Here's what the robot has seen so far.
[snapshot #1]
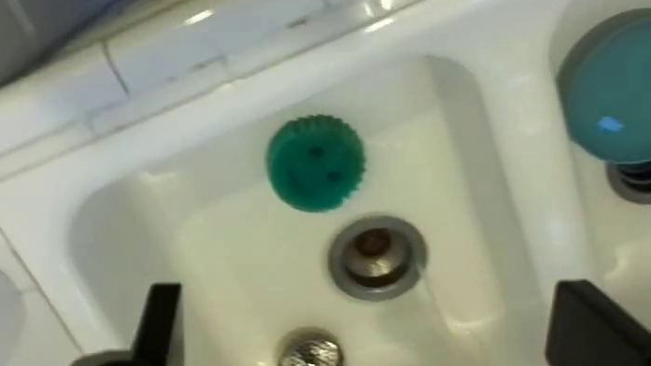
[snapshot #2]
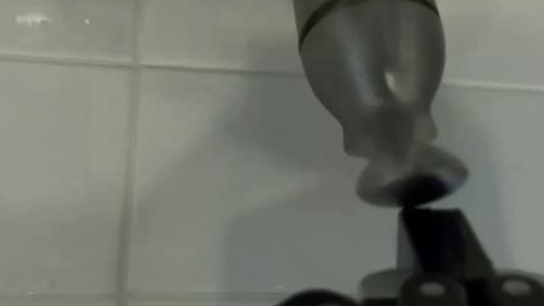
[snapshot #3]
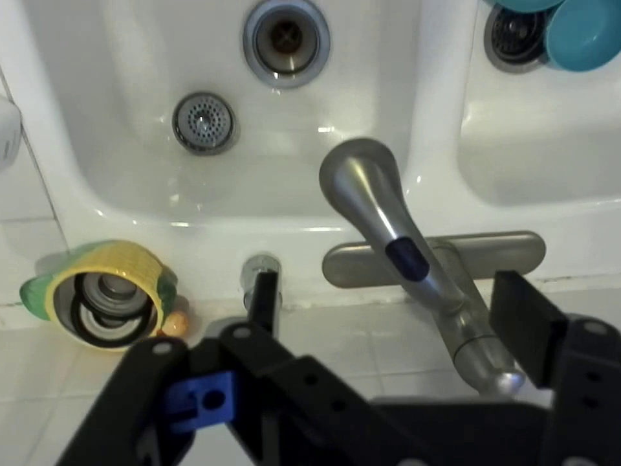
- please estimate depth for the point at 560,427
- approx. 0.078 m
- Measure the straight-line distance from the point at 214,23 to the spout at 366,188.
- approx. 0.422 m
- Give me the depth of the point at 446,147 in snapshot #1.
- approx. 0.739 m
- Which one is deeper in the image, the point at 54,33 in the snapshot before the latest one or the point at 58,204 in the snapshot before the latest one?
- the point at 54,33 in the snapshot before the latest one
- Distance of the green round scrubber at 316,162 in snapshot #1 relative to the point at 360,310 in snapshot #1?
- approx. 0.224 m
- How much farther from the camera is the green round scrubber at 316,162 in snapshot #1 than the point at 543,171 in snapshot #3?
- 0.099 m
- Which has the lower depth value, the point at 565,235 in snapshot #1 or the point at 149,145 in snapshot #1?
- the point at 149,145 in snapshot #1
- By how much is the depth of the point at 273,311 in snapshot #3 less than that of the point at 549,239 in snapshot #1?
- 0.468 m
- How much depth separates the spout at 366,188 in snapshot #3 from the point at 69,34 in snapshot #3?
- approx. 0.201 m
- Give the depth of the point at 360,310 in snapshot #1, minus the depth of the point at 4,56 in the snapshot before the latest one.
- 0.522 m
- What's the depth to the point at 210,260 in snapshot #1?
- approx. 0.777 m
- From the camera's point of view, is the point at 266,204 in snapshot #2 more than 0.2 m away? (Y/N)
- Y
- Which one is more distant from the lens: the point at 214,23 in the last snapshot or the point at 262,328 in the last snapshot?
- the point at 214,23 in the last snapshot
